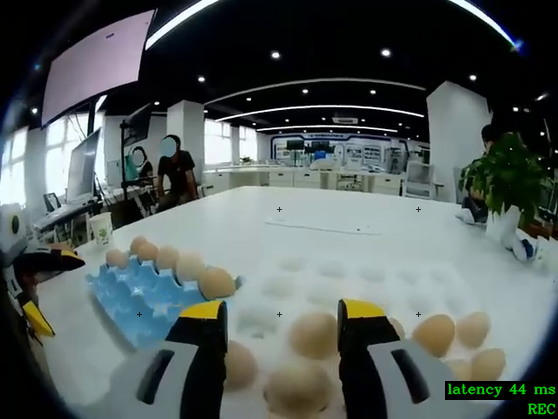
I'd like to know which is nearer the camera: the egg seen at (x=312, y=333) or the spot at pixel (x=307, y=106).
The egg seen at (x=312, y=333).
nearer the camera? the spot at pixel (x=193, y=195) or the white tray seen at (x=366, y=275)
The white tray seen at (x=366, y=275).
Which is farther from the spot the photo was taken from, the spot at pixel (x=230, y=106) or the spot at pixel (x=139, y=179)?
The spot at pixel (x=230, y=106).
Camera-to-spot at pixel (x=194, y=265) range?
Approximately 0.20 m.
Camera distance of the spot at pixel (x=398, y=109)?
Approximately 3.72 m.
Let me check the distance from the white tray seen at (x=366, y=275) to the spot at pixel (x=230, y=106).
Approximately 5.82 m.
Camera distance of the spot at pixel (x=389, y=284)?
Approximately 0.18 m.
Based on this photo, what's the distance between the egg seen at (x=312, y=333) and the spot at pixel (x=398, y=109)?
Approximately 5.73 m.
